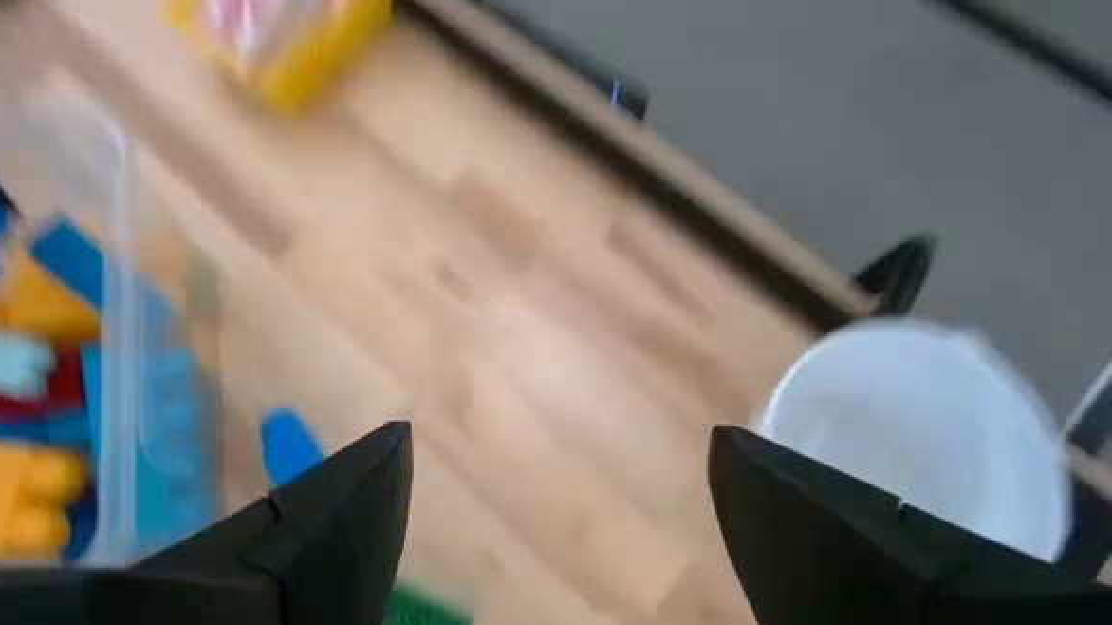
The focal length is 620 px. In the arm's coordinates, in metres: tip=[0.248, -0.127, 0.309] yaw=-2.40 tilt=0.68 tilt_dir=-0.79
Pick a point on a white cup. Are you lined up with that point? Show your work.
White cup: pixel (923, 445)
Spot straight below the gripper: (534, 520)
Error right in the image ≈ 0.214 m
Error up in the image ≈ 0.037 m
Image right, in the arm's axes = (cos(yaw), sin(yaw)) = (cos(-2.40), sin(-2.40)) = (-0.737, -0.675)
Image up, in the arm's axes = (-sin(yaw), cos(yaw)) = (0.675, -0.737)
Move = error right * image right + error up * image up = 0.214 * (-0.737, -0.675) + 0.037 * (0.675, -0.737) = (-0.133, -0.172) m
Goal = tip + move = (0.248, -0.127) + (-0.133, -0.172) = (0.115, -0.299) m
Distance to move = sqrt((-0.133)^2 + (-0.172)^2) = 0.217 m
Lined up (within 0.02 m)? 0.217 >= 0.02, so no
